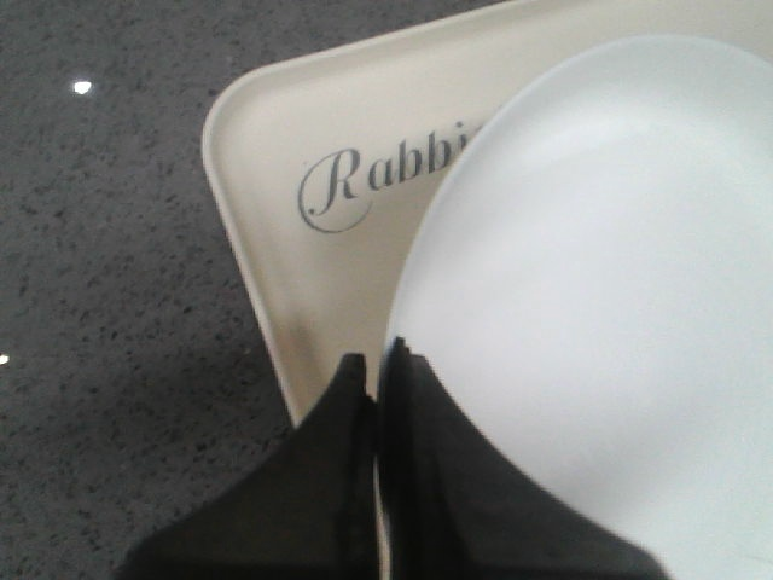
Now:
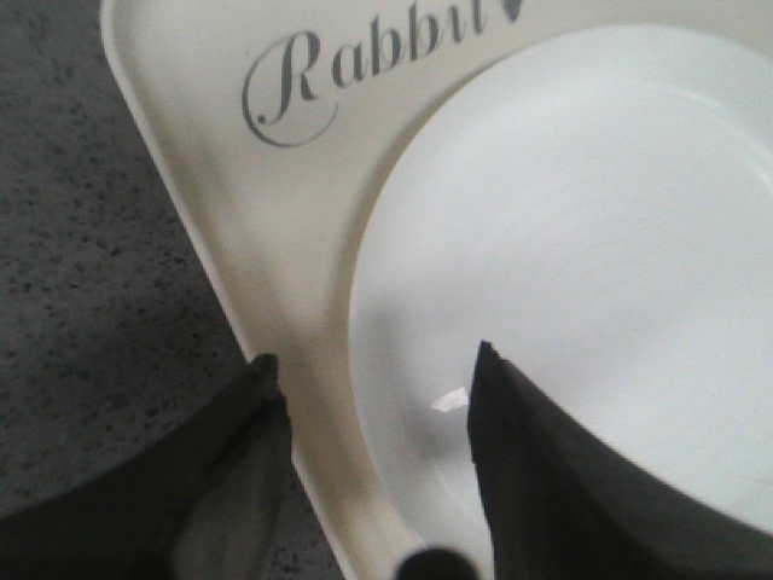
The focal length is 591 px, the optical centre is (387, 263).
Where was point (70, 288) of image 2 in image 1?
[148, 337]
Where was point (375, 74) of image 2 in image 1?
[401, 181]
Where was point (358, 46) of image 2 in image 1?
[389, 160]
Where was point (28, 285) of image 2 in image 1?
[114, 334]
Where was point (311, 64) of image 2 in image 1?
[352, 173]
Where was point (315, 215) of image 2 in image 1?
[351, 288]
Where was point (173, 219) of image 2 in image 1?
[236, 285]
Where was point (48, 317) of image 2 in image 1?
[127, 360]
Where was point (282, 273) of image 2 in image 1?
[320, 334]
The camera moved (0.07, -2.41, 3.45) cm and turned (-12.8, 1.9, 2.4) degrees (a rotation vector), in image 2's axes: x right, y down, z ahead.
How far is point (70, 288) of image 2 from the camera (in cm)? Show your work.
In image 1: (148, 337)
Lens distortion: small
Corrected for the turn = (148, 337) rotated by (12.8, -1.9, -2.4) degrees = (127, 215)
Shift in y = 215 − 288 = -73 px
Pixels from centre = 215 − 263 = -48 px
Depth = (focal length × move down − pixels from centre × move ahead) ÷ shift = (591 × (-2.41) − (-48) × 3.45) ÷ (-73) = (-1424.31 − (-165.6)) ÷ (-73) = -1258.71 ÷ (-73) = 17.2 cm
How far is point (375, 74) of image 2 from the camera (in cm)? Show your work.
In image 1: (401, 181)
Lens distortion: small
Corrected for the turn = (401, 181) rotated by (12.8, -1.9, -2.4) degrees = (375, 40)
Shift in y = 40 − 74 = -34 px
Pixels from centre = 40 − 263 = -223 px
Depth = (focal length × move down − pixels from centre × move ahead) ÷ shift = (591 × (-2.41) − (-223) × 3.45) ÷ (-34) = (-1424.31 − (-769.35)) ÷ (-34) = -654.96 ÷ (-34) = 19.3 cm
